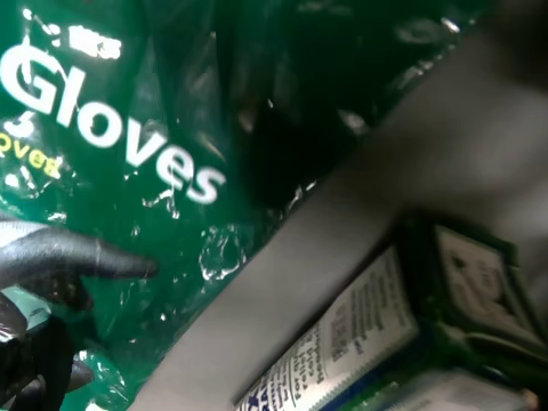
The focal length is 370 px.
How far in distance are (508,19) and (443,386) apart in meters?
0.084

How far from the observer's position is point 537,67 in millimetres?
94

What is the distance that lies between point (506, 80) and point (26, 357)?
129 millimetres

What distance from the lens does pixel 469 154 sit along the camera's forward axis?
104 mm

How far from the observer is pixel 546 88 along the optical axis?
0.096 m

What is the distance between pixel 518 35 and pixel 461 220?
0.051 m

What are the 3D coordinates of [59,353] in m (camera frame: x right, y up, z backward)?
(-0.051, -0.035, -0.086)

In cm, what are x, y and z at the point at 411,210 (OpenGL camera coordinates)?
(4.1, -0.2, -11.2)

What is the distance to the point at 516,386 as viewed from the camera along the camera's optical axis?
0.232 feet

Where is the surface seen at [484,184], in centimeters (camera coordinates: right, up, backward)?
(6.1, 0.6, -10.9)

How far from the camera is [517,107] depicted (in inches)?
3.87

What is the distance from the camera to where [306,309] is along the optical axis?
0.404 feet

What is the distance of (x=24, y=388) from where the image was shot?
76 mm

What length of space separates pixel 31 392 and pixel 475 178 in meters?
0.125

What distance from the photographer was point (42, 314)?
10.1 cm

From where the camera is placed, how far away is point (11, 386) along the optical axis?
7.0cm
